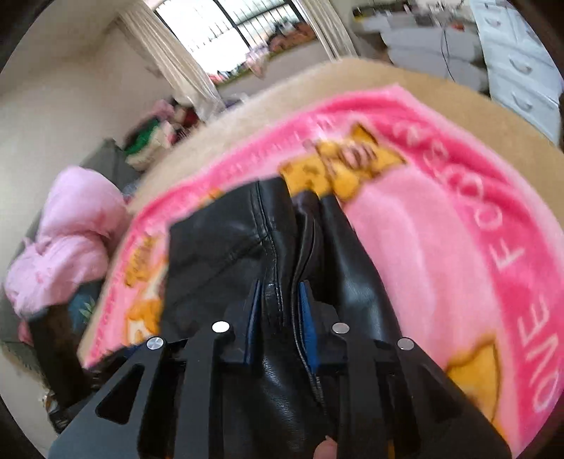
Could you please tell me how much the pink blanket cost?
Can't tell from the photo

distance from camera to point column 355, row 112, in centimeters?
Approx. 40.1 centimetres

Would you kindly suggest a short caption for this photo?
Gripper holding dark fabric above a bed

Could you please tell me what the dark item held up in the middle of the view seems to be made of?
It seems to be made of a smooth, slightly shiny black fabric.

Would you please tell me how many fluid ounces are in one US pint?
One US pint is 16 US fluid ounces.

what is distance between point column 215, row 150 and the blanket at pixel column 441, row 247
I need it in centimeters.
Approx. 86.6 centimetres

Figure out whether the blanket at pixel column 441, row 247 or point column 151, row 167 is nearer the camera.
The blanket at pixel column 441, row 247

